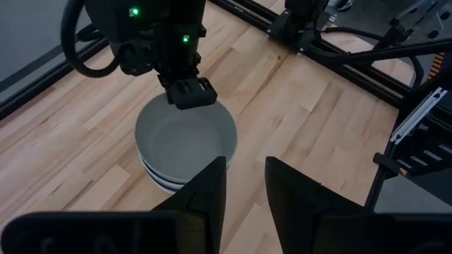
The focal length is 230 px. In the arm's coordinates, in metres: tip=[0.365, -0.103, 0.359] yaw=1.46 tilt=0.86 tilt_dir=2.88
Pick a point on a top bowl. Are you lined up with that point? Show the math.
Top bowl: pixel (185, 137)
Going straight down, the gripper lands at: (200, 232)
Offset right in the picture ~ -0.041 m
Offset up in the picture ~ 0.148 m
Picture right, in the arm's axes = (cos(yaw), sin(yaw)) = (cos(1.46), sin(1.46)) = (0.111, 0.994)
Picture up, in the arm's axes = (-sin(yaw), cos(yaw)) = (-0.994, 0.111)
Move = offset right * picture right + offset up * picture up = -0.041 * (0.111, 0.994) + 0.148 * (-0.994, 0.111) = (-0.152, -0.024) m
Target = tip + move = (0.365, -0.103) + (-0.152, -0.024) = (0.213, -0.127) m
Distance to move = sqrt((-0.152)**2 + (-0.024)**2) = 0.154 m
Lined up (within 0.02 m)? 0.154 >= 0.02, so no
